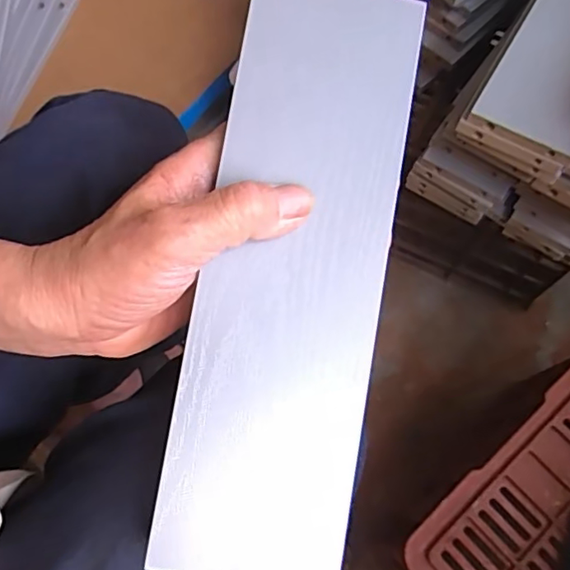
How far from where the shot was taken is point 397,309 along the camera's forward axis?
0.78m

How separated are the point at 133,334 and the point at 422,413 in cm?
56.0

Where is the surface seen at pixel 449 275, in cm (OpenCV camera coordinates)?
(23.3, -1.4, 81.2)

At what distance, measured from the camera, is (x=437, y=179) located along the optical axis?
0.55m

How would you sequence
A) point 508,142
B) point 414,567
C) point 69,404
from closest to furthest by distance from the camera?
point 69,404 < point 508,142 < point 414,567

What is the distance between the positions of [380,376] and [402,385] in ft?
0.10

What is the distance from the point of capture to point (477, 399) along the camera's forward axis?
2.433 feet

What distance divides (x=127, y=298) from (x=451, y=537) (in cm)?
38.7

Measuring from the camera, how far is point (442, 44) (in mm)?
592

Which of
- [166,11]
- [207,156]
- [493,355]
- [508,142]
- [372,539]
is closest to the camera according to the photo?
[207,156]

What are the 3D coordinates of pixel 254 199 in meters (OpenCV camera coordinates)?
(-0.012, -0.034, 0.225)

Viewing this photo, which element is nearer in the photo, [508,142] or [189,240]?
[189,240]

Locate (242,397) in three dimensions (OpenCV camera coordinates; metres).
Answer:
(-0.018, 0.048, 0.240)

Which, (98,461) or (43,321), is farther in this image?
(98,461)

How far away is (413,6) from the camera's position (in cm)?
26.3

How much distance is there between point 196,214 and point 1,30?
633 millimetres

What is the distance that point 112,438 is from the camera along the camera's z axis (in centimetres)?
28.3

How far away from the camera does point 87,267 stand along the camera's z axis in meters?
0.23

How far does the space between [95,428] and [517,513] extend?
0.37m

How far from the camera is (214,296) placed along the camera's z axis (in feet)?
0.78

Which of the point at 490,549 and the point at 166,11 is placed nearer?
the point at 490,549

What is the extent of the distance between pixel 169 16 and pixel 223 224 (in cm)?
78.5

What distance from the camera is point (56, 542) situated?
261 millimetres
